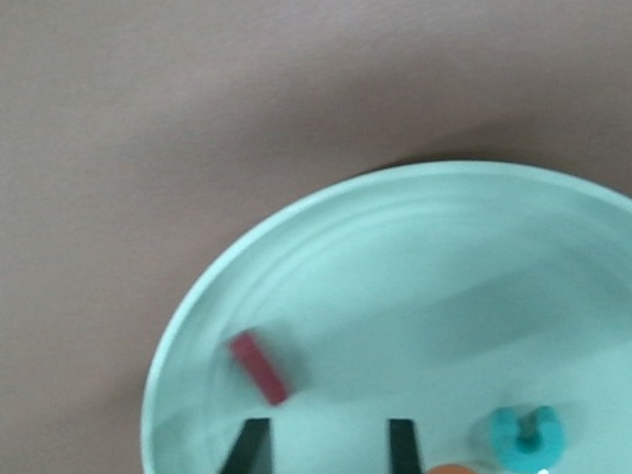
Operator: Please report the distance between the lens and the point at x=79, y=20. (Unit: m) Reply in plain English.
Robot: The point at x=79, y=20 has a depth from the camera of 0.179 meters.
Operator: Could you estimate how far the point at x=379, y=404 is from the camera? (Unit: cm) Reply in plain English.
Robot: From where the picture was taken, the point at x=379, y=404 is about 19.7 centimeters away.
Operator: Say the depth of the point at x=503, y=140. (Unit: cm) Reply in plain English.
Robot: In camera coordinates, the point at x=503, y=140 has a depth of 17.3 centimeters.
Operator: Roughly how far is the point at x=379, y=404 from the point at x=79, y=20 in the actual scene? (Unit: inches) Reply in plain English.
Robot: The distance separating the point at x=379, y=404 and the point at x=79, y=20 is roughly 6.0 inches.
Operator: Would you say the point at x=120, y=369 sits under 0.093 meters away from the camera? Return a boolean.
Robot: False
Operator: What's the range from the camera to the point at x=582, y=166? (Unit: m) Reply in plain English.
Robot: The distance between the lens and the point at x=582, y=166 is 0.172 meters.
